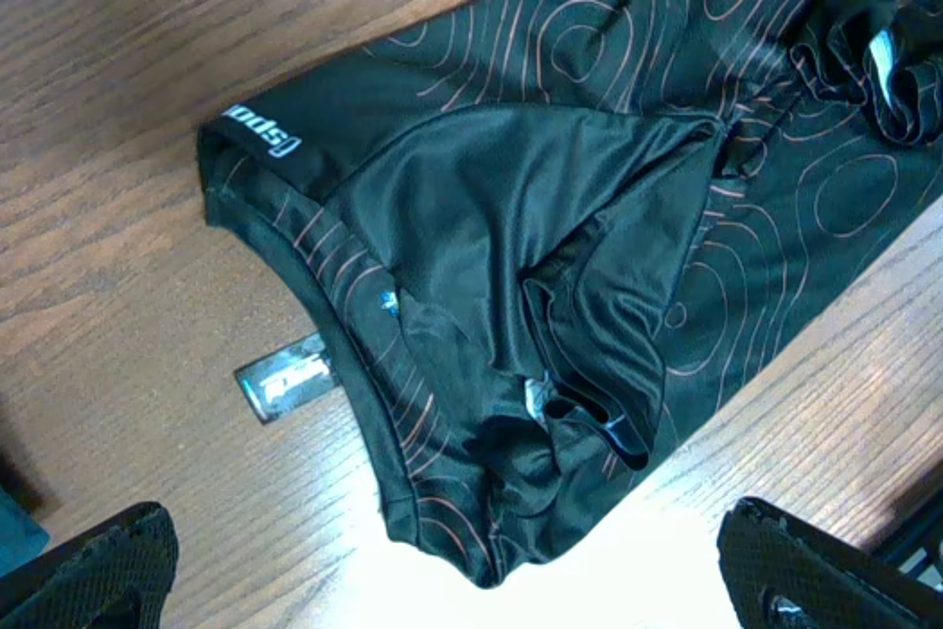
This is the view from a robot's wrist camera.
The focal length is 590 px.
To fit around the small grey tag, the fingers should spread 3.0 cm.
Lengthwise, the small grey tag comes in at around 4.3 cm.
The small grey tag @ (284, 381) and the small white logo @ (259, 124) are 12.5 cm apart.
